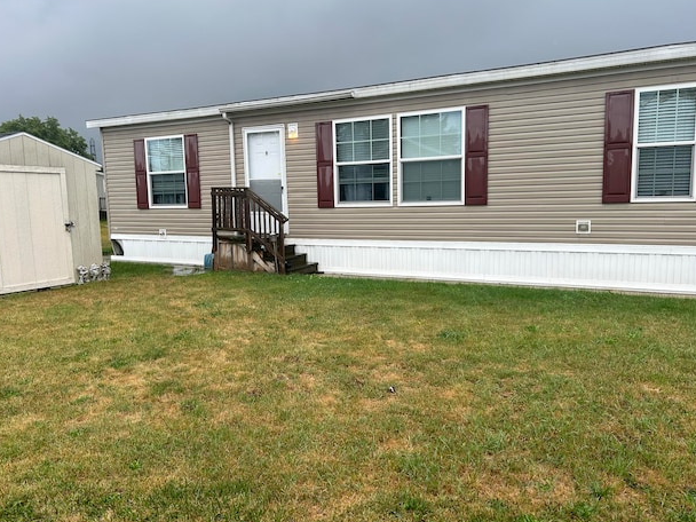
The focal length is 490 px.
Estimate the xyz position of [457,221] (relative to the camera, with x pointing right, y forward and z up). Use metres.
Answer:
(1.64, 7.32, 0.59)

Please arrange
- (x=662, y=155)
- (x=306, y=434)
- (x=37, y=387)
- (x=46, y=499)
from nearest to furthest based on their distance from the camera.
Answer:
(x=46, y=499) < (x=306, y=434) < (x=37, y=387) < (x=662, y=155)

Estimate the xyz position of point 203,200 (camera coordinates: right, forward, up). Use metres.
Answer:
(-2.72, 9.23, 1.13)

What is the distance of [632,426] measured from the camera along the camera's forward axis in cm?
259

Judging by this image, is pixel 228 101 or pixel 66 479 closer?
pixel 66 479

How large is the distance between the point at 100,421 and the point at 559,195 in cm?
609

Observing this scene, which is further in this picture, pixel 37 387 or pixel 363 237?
pixel 363 237

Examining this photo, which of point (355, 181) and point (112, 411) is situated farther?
point (355, 181)

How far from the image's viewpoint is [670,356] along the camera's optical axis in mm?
3667

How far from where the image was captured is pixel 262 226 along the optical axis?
850 centimetres

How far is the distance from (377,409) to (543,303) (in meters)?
3.45

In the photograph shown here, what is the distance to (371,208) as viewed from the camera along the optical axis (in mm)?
7889

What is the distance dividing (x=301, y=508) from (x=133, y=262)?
29.9ft

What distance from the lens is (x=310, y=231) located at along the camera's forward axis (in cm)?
839

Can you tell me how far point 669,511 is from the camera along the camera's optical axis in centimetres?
189

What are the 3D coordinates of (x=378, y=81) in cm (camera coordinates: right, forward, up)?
(47, 757, 277)

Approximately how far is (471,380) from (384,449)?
1.11 meters

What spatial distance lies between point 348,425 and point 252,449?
1.78 ft

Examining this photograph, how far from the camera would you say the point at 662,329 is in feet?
14.7

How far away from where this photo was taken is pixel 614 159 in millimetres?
6258

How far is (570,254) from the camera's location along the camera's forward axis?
6.69 m

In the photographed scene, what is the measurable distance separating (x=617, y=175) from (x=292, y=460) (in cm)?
580

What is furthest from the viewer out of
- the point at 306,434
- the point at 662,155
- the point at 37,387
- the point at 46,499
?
the point at 662,155
